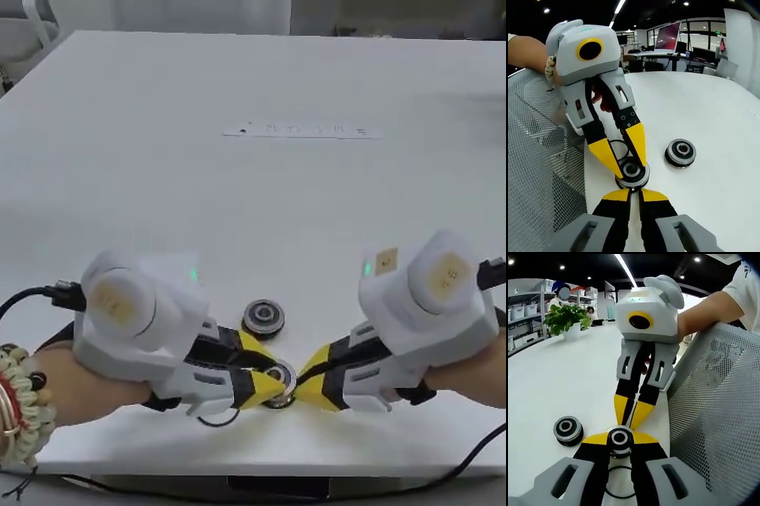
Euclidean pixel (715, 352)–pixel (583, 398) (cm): 27
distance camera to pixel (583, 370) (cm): 29
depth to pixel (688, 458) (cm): 12
